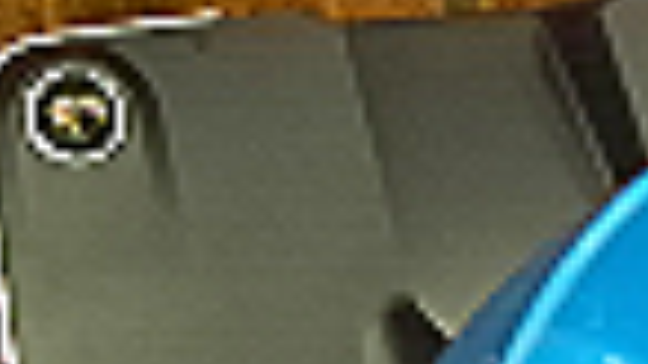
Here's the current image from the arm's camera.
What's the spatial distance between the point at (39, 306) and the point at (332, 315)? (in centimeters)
15.8
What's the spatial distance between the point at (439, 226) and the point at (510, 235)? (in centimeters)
5.1
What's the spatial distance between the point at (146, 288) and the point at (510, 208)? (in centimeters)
26.0
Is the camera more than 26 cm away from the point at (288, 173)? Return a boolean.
True
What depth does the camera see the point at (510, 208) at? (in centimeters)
55.5
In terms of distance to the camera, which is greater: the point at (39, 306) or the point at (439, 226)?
point at (439, 226)
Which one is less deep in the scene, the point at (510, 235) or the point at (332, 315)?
point at (332, 315)
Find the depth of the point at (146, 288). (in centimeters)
41.7
